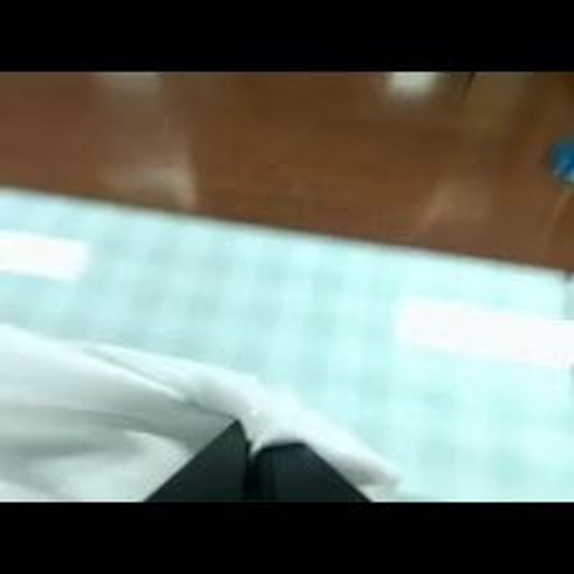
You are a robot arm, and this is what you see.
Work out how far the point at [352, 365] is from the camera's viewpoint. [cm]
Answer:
Depth: 73.4 centimetres.
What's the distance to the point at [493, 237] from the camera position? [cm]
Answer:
The point at [493, 237] sits about 86.6 centimetres away.
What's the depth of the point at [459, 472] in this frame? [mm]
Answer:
The camera is 648 millimetres from the point at [459, 472].
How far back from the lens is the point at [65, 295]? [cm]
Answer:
Its depth is about 80.4 centimetres.
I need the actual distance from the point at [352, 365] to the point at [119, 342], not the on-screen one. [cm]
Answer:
Roughly 30.0 centimetres in a straight line.
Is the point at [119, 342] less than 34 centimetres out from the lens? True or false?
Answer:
False
